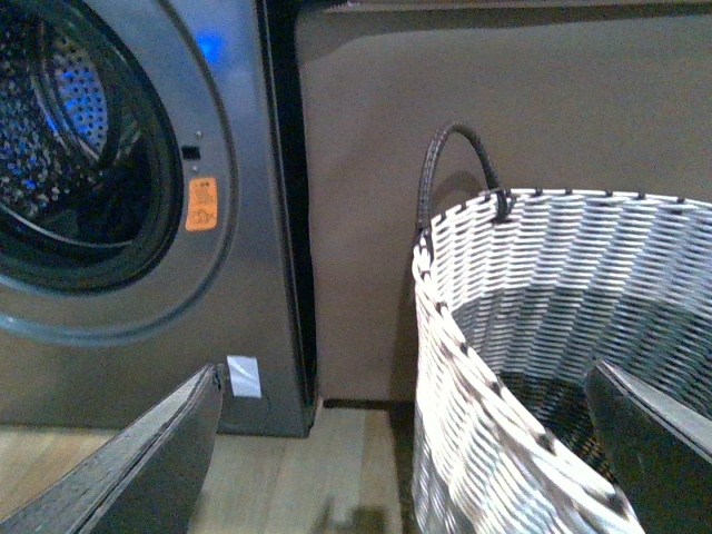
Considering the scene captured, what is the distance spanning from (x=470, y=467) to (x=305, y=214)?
1.186 feet

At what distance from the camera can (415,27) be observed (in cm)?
40.0

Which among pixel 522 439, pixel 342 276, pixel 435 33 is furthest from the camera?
pixel 342 276

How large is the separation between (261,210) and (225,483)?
0.413m

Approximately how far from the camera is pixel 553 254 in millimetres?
493

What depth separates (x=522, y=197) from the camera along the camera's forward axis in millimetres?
460

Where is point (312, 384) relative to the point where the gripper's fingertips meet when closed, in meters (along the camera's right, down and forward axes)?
(-0.077, 0.151, 0.586)

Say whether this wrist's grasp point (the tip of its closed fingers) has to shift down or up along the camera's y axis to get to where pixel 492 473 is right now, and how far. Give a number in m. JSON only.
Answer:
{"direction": "down", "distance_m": 0.089}

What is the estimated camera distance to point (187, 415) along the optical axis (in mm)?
83

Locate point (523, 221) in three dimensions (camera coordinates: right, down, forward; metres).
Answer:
(0.179, -0.054, 0.473)

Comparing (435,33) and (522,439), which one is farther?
(435,33)

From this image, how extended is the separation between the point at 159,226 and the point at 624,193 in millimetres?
527

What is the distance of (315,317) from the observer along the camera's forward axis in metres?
0.624

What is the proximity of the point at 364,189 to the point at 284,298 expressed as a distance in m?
0.166

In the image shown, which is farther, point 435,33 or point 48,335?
point 48,335

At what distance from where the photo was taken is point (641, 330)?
531 millimetres

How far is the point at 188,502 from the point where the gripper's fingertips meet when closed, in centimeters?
4.9

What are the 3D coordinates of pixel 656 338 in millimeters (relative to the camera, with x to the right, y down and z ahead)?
(362, 80, 528)

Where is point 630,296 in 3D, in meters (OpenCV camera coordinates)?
(0.320, 0.028, 0.514)

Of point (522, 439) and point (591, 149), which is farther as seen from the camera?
point (591, 149)

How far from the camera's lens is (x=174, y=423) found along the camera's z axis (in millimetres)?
80

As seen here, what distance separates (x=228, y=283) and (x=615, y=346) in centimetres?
49.1

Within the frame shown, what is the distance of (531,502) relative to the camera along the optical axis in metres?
0.220

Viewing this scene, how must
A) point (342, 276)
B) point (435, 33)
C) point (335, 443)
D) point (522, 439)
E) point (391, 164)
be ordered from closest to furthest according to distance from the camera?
1. point (522, 439)
2. point (435, 33)
3. point (391, 164)
4. point (342, 276)
5. point (335, 443)

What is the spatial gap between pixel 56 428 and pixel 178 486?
817 mm

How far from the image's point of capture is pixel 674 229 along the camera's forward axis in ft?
1.508

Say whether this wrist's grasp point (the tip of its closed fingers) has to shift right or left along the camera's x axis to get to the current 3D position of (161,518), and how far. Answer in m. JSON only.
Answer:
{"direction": "left", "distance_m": 0.041}
